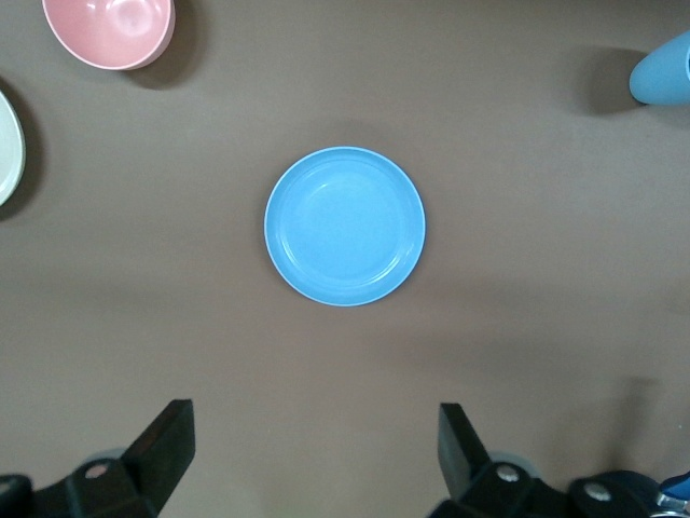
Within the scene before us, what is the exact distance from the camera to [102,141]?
1.697 feet

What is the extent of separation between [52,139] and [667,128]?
76.3 centimetres

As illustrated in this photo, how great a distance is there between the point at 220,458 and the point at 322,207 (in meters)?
0.396

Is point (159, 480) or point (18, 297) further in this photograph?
point (18, 297)

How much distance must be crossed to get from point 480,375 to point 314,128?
39.5cm

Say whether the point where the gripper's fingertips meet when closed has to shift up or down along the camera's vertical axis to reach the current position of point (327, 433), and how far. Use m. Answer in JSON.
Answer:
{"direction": "down", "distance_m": 0.187}

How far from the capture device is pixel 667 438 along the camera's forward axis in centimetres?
59.1

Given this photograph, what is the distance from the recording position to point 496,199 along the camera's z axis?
52.6 cm

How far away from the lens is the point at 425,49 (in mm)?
492

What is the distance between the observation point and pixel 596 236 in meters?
0.534

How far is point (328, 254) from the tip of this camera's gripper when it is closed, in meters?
0.382

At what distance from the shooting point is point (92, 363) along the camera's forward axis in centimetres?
57.8

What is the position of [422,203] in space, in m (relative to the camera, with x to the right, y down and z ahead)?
(0.094, -0.073, 0.529)

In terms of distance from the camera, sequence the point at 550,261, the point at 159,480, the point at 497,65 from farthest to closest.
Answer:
1. the point at 550,261
2. the point at 497,65
3. the point at 159,480

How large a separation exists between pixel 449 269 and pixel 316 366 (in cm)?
22.3

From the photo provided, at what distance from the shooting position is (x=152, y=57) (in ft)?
1.503

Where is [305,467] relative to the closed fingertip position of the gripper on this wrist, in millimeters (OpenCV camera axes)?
(-51, 244, 445)

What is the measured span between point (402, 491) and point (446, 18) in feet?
2.098

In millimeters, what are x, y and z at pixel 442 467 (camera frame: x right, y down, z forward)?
(32, 70, 141)

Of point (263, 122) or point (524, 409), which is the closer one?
point (263, 122)

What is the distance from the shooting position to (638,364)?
0.569 m

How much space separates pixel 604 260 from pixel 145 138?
0.607 meters

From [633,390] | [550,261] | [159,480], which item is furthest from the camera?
[633,390]

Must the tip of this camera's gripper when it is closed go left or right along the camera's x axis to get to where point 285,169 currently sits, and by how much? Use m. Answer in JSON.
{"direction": "left", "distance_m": 0.068}

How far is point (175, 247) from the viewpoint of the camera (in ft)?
1.783

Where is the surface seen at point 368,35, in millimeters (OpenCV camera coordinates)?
(24, -266, 489)

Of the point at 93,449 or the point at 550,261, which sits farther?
the point at 93,449
